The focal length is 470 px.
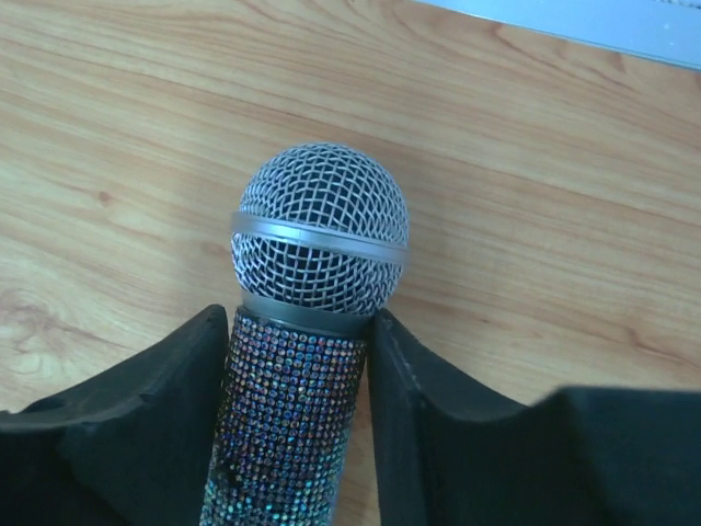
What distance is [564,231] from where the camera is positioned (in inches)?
6.35

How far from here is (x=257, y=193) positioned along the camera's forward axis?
0.122 meters

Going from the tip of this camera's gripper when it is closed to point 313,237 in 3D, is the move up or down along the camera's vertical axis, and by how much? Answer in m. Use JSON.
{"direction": "up", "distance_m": 0.023}

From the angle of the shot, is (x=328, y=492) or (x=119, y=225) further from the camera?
(x=119, y=225)

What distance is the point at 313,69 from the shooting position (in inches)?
6.32

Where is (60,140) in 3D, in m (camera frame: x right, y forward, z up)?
(-0.104, 0.159, 0.044)

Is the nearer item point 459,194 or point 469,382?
point 469,382

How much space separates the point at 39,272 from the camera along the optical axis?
15.9 centimetres

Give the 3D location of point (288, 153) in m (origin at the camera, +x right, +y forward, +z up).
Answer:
(-0.017, 0.127, 0.030)

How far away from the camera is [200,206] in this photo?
16.0 centimetres

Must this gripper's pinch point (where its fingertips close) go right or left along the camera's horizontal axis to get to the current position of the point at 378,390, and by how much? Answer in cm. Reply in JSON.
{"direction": "right", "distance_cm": 2.5}

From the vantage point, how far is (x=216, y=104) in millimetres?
160

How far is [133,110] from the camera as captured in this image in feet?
0.524

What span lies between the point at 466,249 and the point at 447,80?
0.057 meters

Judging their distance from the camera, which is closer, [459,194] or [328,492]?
[328,492]

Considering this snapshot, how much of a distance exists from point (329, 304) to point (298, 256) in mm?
15

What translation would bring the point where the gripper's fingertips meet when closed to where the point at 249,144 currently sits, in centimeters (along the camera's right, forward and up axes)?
(-1.6, 1.2, 5.8)

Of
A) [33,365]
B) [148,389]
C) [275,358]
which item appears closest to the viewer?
[148,389]

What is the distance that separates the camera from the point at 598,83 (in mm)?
161

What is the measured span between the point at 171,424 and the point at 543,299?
124 mm

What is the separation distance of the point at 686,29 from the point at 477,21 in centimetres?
7.4

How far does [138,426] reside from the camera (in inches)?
2.85

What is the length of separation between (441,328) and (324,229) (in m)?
0.066

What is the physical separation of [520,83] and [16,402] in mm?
209

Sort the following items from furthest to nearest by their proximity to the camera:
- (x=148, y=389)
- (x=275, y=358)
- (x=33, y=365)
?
(x=33, y=365) → (x=275, y=358) → (x=148, y=389)

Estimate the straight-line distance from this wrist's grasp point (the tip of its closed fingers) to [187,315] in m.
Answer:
0.040

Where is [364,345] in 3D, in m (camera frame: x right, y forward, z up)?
(0.004, 0.131, -0.023)
